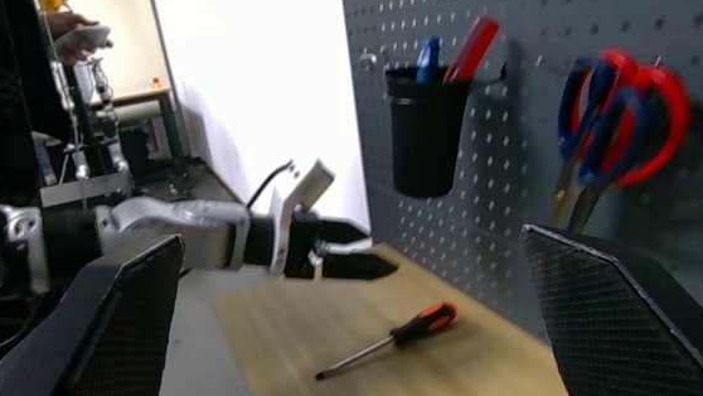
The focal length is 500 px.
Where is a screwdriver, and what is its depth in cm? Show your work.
Pixel: (437, 317)
Edge pixels: (316, 379), (455, 310)
Span in pixels = sqrt((455 - 316)**2 + (379 - 310)**2) = 155 px
Real span ~ 17.9 cm
Distance from the camera = focal length * real span / span in pixels = 500 * 17.9 / 155 = 57.7 cm
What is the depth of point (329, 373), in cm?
53.2
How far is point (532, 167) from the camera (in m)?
0.444
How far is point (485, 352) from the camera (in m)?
0.515
